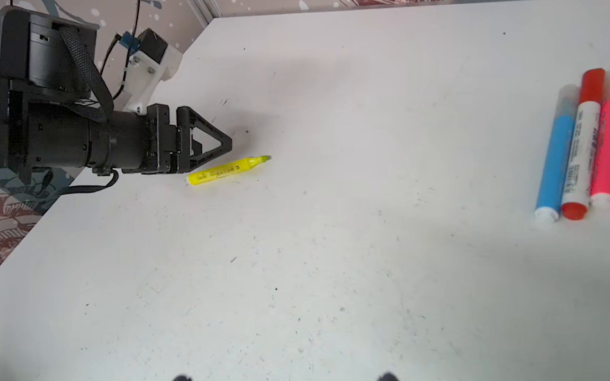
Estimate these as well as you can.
Q1. Which one is closer to the lens, the red cap at pixel (592, 83) or the yellow pen at pixel (225, 171), in this image?
A1. the red cap

Q2. Estimate the extra distance from the camera to the spot at pixel (263, 282) compared with the blue pen at pixel (554, 161). (in mm) No need to be exact.
A2. 55 mm

Q3. Find the depth of the white-bodied pen at pixel (581, 145). (in mm) No need to be exact.
A3. 303 mm

Q4. Could you check which is nearer to the camera, the spot at pixel (314, 248) or the spot at pixel (270, 66)?
A4. the spot at pixel (314, 248)

Q5. Give me the range from the camera to the spot at pixel (310, 259). (in mm) No need to be exact.
A5. 358 mm

Q6. Has the spot at pixel (153, 367) got more than 660 mm of space between it and the camera? Yes or no?
A6. no

